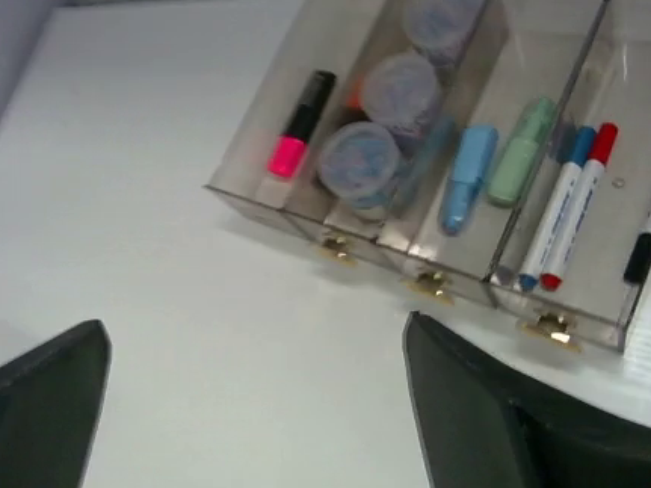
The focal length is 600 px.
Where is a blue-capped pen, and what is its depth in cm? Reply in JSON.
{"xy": [479, 139], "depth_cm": 44.3}
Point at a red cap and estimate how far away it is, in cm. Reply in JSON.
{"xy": [607, 135], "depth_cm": 40.3}
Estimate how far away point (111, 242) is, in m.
0.614
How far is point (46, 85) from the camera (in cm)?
77.5
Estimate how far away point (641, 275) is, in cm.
36.9
